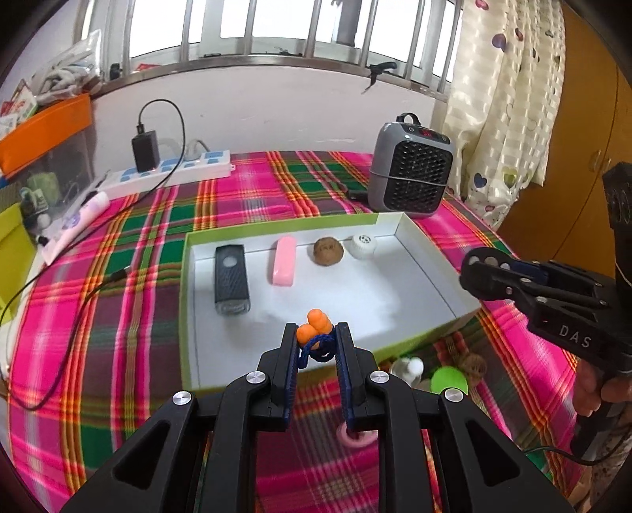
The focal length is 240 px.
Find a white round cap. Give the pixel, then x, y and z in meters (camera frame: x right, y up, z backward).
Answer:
[364, 245], at (0.049, 0.023, -0.241)

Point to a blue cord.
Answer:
(322, 340)

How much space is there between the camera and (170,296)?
7.44 inches

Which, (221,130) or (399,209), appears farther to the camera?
(221,130)

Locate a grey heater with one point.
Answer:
(411, 173)

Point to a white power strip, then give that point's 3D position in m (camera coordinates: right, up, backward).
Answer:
[170,171], at (-0.233, 0.155, -0.317)

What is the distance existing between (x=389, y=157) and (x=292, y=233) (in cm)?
15.2

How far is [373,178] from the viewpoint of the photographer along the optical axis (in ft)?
0.96

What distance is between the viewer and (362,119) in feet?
1.72

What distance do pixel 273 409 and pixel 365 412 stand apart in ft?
0.09

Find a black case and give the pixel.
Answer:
[232,281]

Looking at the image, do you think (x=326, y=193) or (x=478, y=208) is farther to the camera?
(x=478, y=208)

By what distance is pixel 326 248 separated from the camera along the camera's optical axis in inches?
8.83

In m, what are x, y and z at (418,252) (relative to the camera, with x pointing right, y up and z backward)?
(0.115, 0.018, -0.255)

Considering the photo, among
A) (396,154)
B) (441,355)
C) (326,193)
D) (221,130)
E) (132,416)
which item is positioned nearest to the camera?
(132,416)

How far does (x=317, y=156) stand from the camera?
18.68 inches

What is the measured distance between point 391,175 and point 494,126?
56.0 centimetres

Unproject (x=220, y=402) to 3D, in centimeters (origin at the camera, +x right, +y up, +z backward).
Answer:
(-2.9, -4.1, -6.2)

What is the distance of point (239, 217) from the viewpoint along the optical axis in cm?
28.0

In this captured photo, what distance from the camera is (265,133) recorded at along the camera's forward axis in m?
0.48

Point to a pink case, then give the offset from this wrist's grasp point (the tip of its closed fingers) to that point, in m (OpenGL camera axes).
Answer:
[283, 266], offset (-0.027, 0.037, -0.073)

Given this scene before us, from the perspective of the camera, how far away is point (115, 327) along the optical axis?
0.16m

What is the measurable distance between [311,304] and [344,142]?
50.3cm
